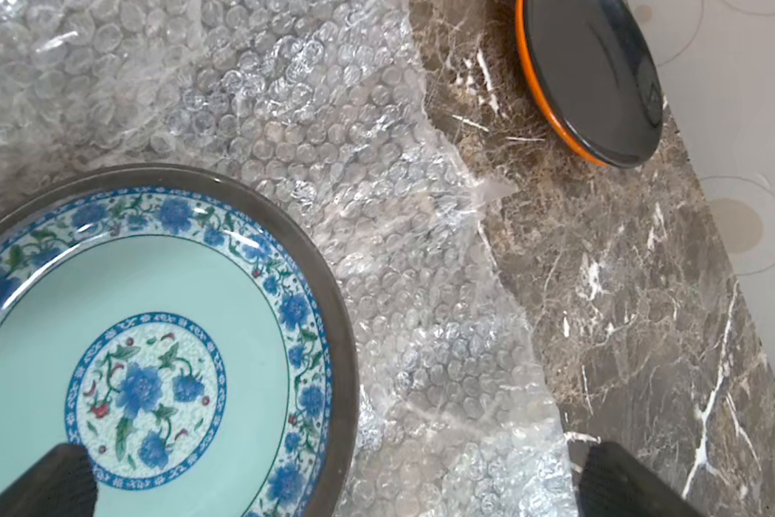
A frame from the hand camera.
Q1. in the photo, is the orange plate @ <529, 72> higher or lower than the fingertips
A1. higher

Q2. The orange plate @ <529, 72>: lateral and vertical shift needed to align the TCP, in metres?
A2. 0.124 m right, 0.008 m up

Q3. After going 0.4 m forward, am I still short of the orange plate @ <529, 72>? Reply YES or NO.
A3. NO

